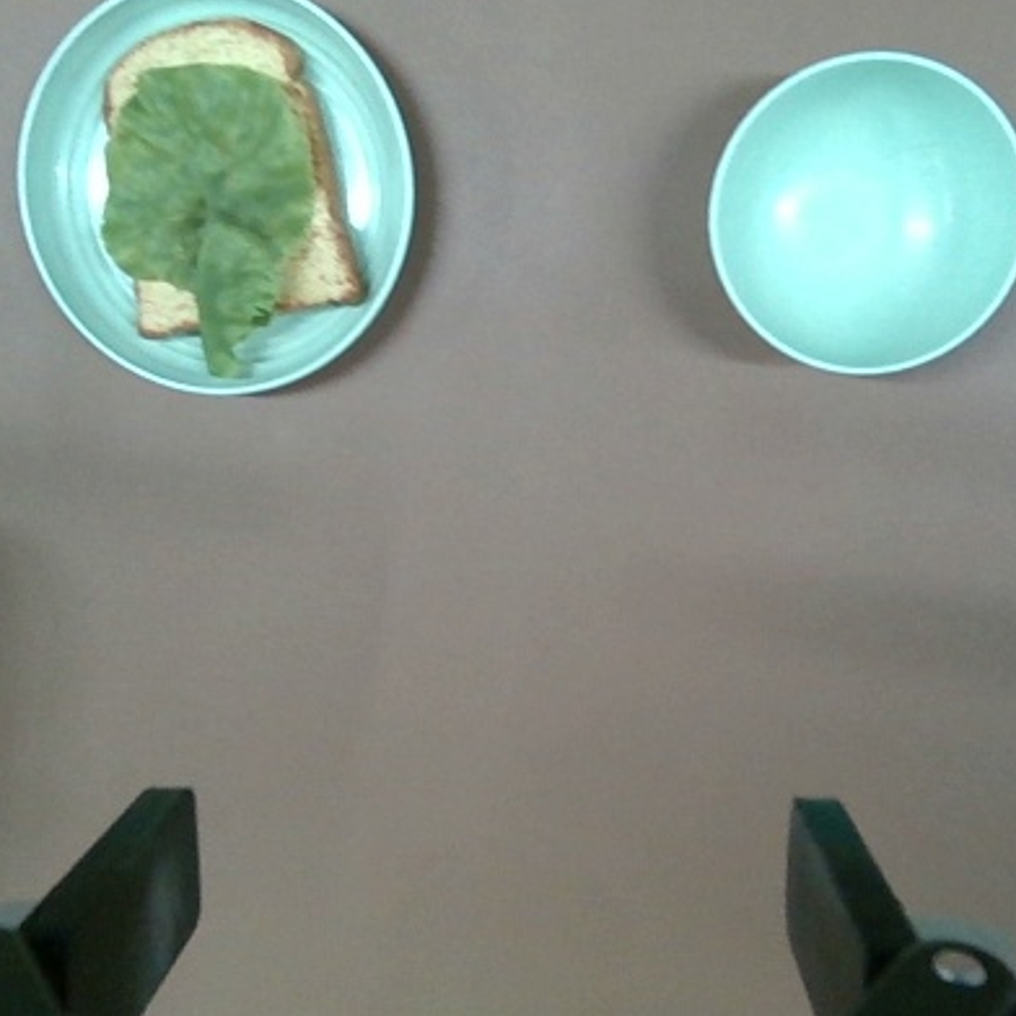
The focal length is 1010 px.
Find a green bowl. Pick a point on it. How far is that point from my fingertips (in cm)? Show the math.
Where the fingertips would meet: at (494, 852), depth: about 16.4 cm
Green bowl: at (874, 187), depth: about 46.9 cm
Ahead = object depth - fingertip depth = 46.9 - 16.4 = 30.5 cm
Right of the fingertips: about 15.9 cm
Down from the fingertips: about -19.5 cm
Total distance = sqrt(ahead^2 + right^2 + down^2) = sqrt(30.5^2 + 15.9^2 + (-19.5)^2) = 39.5 cm
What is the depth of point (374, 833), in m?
0.56
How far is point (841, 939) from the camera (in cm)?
12.1
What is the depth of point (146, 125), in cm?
47.5
